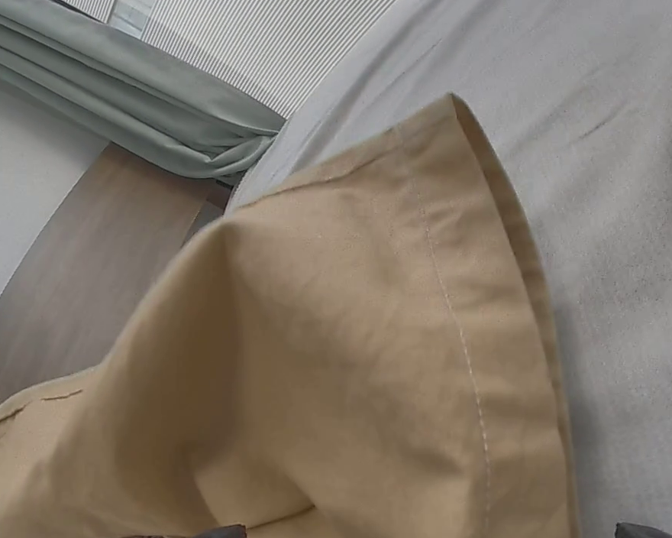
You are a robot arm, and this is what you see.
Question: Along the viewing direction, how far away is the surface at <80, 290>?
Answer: 1.022 m

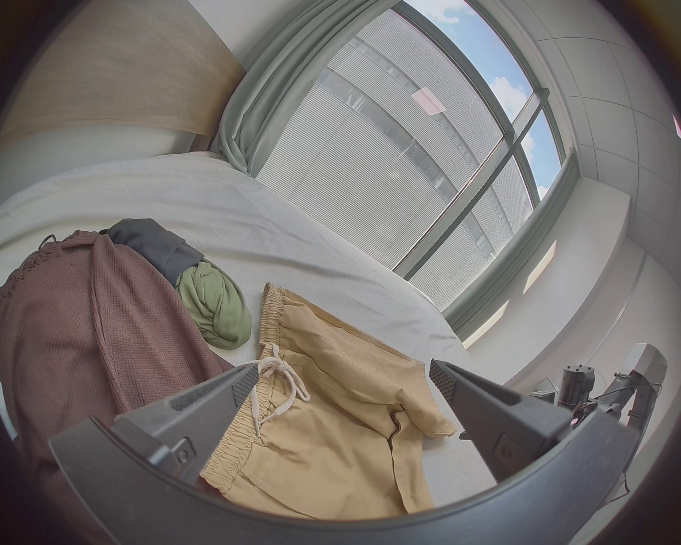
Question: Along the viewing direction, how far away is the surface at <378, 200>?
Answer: 1.225 m

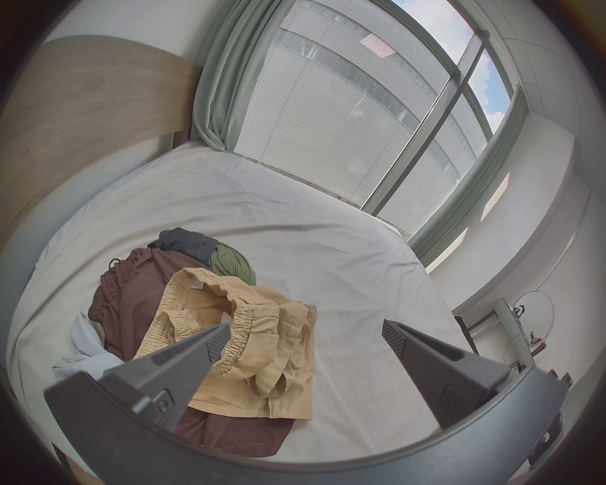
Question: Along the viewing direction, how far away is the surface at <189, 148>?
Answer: 0.734 m

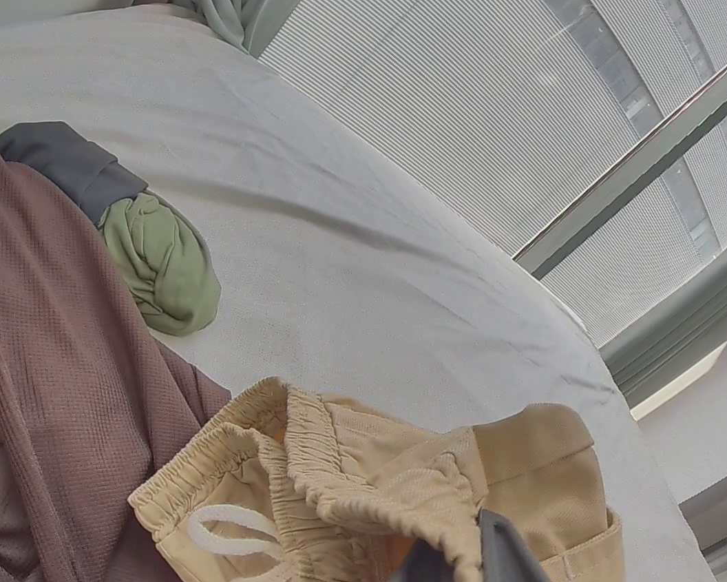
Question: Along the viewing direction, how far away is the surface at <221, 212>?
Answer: 0.421 m

